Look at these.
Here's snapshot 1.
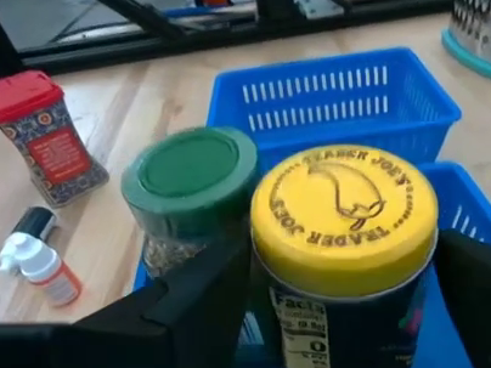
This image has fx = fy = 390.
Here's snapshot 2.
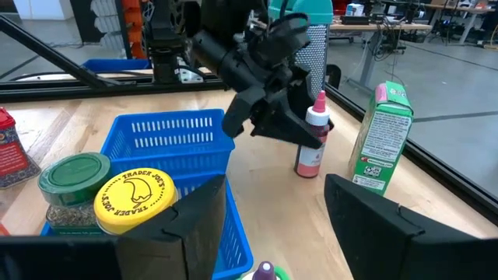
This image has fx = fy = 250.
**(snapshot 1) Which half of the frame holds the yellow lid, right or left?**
right

